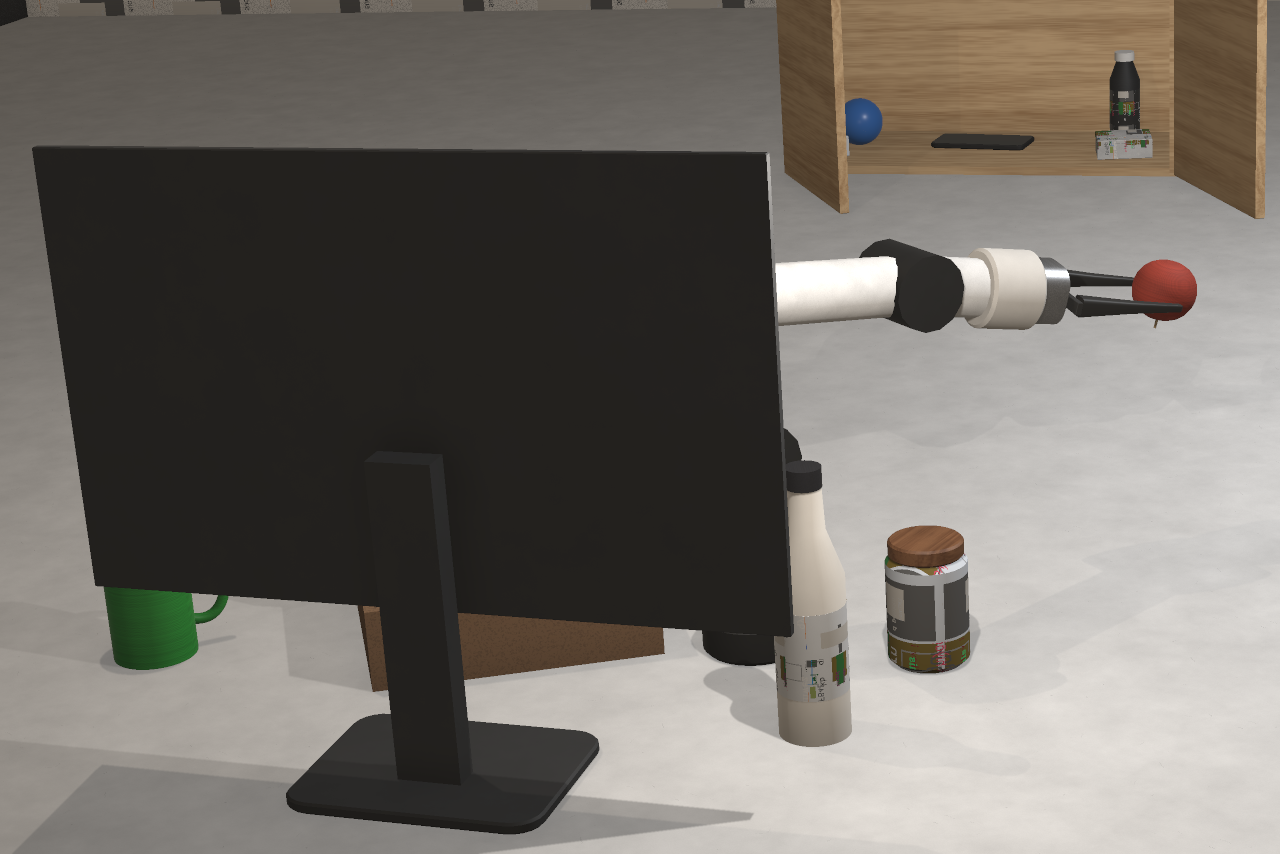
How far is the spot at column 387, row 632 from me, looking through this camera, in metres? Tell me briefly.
The camera is 2.01 meters from the spot at column 387, row 632.
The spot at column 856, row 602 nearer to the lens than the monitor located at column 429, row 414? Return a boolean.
false
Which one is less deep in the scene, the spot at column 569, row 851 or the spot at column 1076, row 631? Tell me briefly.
Closer: the spot at column 569, row 851
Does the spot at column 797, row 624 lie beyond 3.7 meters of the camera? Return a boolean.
false
